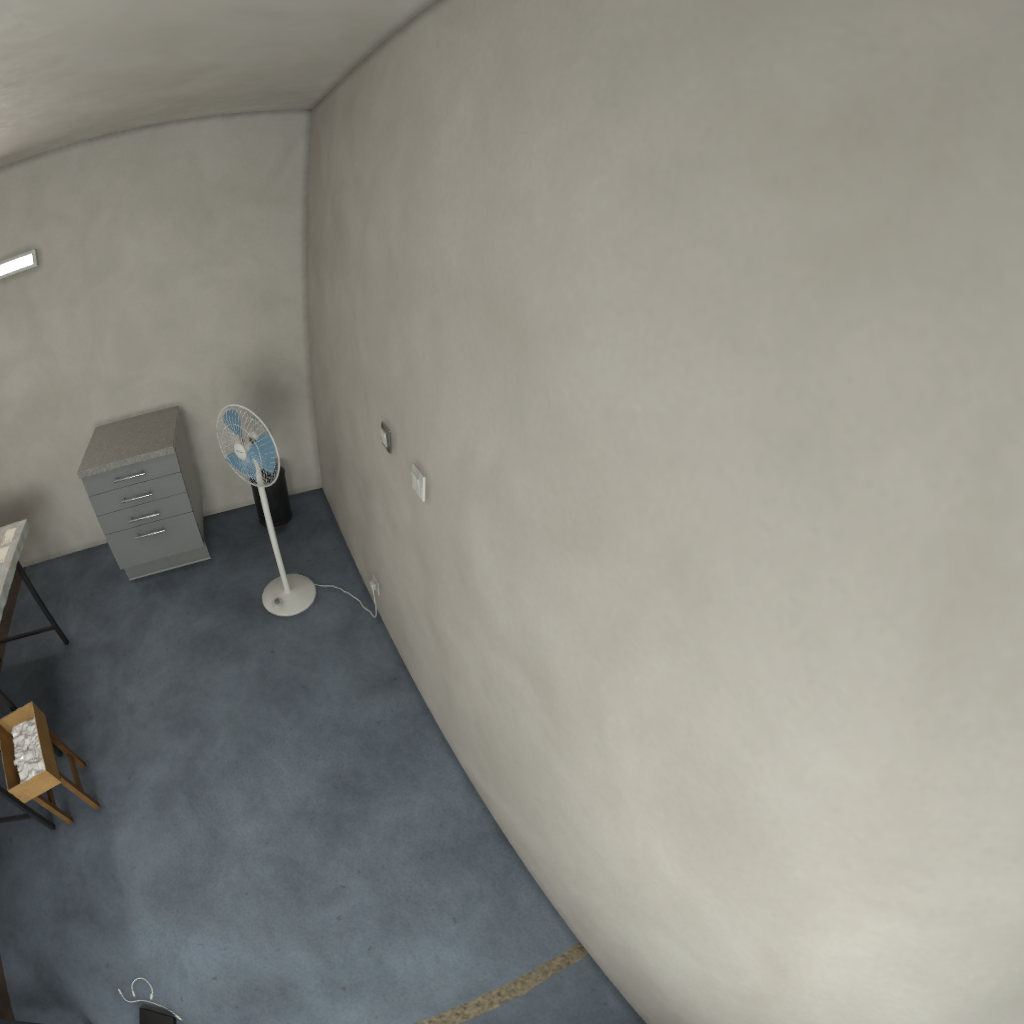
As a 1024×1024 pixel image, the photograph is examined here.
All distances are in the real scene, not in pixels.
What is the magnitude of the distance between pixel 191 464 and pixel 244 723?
1737 millimetres

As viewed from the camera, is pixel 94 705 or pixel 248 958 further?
pixel 94 705

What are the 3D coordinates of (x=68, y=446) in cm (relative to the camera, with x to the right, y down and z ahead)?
(-280.0, -41.4, 212.2)

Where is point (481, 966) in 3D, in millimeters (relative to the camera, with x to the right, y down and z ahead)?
(-110, 1645, 1198)

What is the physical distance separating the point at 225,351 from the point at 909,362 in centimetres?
313.0

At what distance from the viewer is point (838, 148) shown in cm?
27.7

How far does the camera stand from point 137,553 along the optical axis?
2.282 metres

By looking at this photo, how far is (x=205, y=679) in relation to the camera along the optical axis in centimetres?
200.2

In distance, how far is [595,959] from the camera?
4.018ft

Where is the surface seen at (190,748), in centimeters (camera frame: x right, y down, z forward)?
(-147.7, 108.7, 169.2)

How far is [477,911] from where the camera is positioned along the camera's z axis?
1383 mm

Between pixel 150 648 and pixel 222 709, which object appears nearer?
pixel 222 709

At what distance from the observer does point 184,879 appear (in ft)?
3.975

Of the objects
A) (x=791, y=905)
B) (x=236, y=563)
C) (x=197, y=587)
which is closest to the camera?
(x=791, y=905)

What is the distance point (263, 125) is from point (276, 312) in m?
1.164

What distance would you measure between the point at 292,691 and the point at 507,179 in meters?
2.249

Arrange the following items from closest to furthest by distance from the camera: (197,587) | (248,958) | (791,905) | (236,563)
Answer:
(791,905), (248,958), (197,587), (236,563)

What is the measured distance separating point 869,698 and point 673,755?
381mm

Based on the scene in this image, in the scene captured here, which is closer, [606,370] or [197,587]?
[606,370]

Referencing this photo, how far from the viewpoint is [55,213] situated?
1386 mm

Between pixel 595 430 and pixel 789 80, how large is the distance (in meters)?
0.532

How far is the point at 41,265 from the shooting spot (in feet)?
4.887

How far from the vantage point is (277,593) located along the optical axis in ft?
8.214
